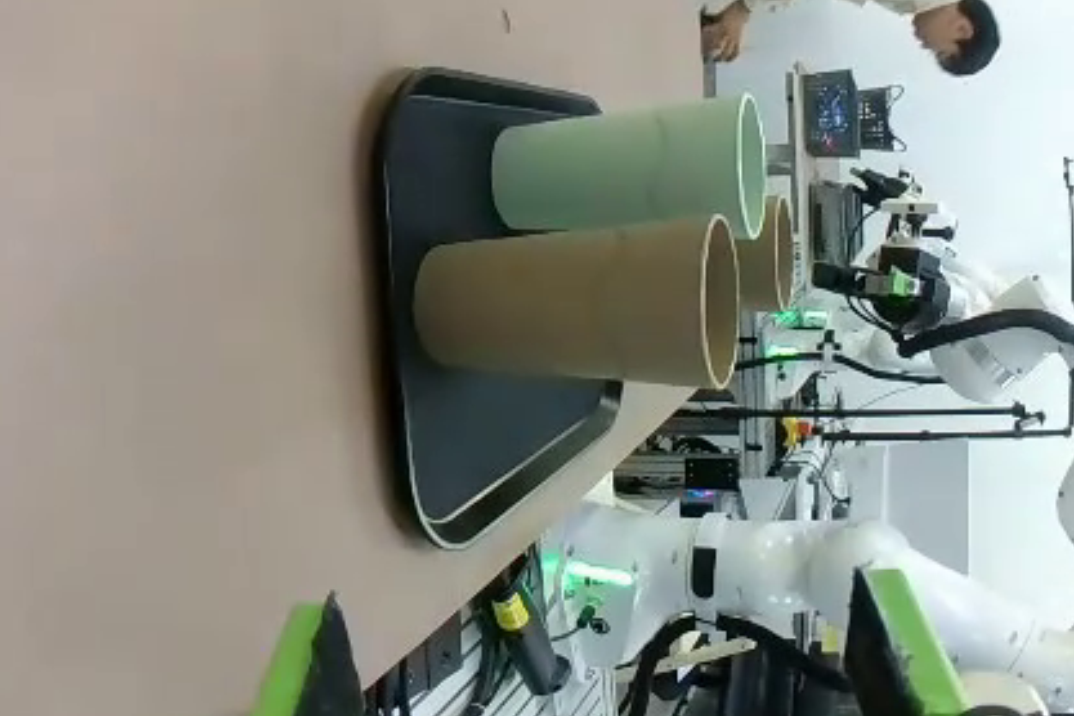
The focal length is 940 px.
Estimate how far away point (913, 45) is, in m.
3.366
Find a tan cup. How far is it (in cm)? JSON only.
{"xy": [634, 300], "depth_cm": 43.1}
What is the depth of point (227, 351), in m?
0.348
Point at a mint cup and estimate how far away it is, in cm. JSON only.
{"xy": [668, 163], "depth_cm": 52.0}
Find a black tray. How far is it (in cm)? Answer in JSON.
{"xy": [480, 439], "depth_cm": 54.1}
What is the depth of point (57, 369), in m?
0.264
